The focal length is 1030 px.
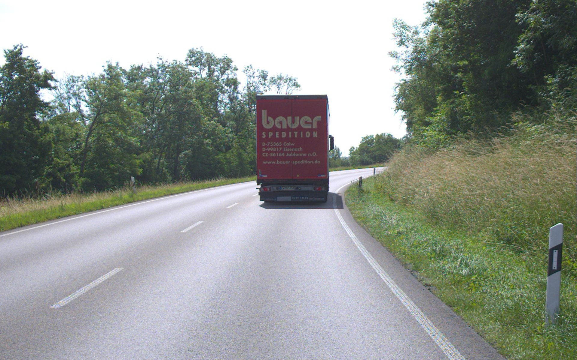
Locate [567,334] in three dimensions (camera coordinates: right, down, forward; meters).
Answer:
(2.36, 1.32, 8.64)

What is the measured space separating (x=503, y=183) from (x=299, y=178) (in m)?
16.2

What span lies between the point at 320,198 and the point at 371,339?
26970mm

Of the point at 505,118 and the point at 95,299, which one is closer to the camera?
the point at 95,299

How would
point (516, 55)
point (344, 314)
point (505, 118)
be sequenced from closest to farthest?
point (344, 314)
point (516, 55)
point (505, 118)

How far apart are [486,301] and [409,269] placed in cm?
350

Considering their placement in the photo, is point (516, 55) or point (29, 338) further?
point (516, 55)

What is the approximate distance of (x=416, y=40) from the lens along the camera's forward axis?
45.2 metres

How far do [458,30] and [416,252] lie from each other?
54.8 ft

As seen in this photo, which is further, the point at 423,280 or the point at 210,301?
the point at 423,280

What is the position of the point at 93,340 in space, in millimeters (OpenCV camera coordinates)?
(-1659, 1401, 8858)

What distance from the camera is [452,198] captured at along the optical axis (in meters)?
25.4

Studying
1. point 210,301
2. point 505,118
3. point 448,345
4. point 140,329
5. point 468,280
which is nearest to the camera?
point 448,345

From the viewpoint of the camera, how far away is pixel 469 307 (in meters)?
10.9

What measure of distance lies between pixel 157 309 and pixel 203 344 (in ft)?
7.01

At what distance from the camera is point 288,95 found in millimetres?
35914

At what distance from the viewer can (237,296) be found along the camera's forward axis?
11880 mm

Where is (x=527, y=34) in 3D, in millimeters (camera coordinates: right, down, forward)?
(7243, -4228, 30920)

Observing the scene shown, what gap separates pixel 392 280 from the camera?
1345 cm

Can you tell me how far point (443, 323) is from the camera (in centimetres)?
988

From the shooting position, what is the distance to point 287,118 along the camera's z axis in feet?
118

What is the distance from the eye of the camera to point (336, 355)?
8164mm

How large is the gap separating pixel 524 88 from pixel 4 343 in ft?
104
